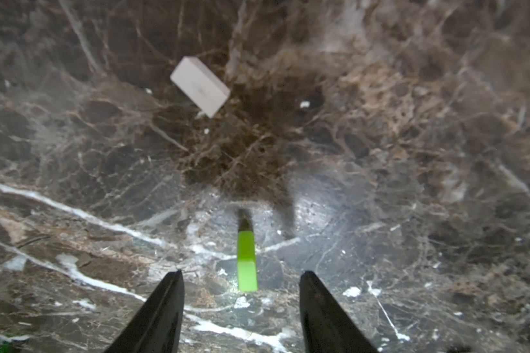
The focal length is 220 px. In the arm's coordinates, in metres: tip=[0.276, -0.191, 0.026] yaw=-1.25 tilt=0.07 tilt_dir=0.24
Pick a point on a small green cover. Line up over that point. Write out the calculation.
Small green cover: at (247, 267)
Spot straight below the gripper: (239, 283)
Error right in the image: about 0.003 m
Error up in the image: about 0.009 m
Image right, in the arm's axes = (cos(yaw), sin(yaw)) = (cos(-1.25), sin(-1.25)) = (0.315, -0.949)
Image up, in the arm's axes = (-sin(yaw), cos(yaw)) = (0.949, 0.315)
Move = error right * image right + error up * image up = 0.003 * (0.315, -0.949) + 0.009 * (0.949, 0.315) = (0.009, 0.000) m
Goal = tip + move = (0.276, -0.191) + (0.009, 0.000) = (0.285, -0.191) m
Length of the move = sqrt(0.009^2 + 0.000^2) = 0.009 m
Lined up already (within 0.02 m)? 0.009 < 0.02, so yes
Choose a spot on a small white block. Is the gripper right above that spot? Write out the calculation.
Small white block: at (193, 76)
Spot straight below the gripper: (239, 283)
Error right in the image: about -0.013 m
Error up in the image: about 0.080 m
Image right, in the arm's axes = (cos(yaw), sin(yaw)) = (cos(-1.25), sin(-1.25)) = (0.315, -0.949)
Image up, in the arm's axes = (-sin(yaw), cos(yaw)) = (0.949, 0.315)
Move = error right * image right + error up * image up = -0.013 * (0.315, -0.949) + 0.080 * (0.949, 0.315) = (0.072, 0.038) m
Goal = tip + move = (0.276, -0.191) + (0.072, 0.038) = (0.348, -0.153) m
Length of the move = sqrt(0.072^2 + 0.038^2) = 0.081 m
Lined up (within 0.02 m)? 0.081 >= 0.02, so no
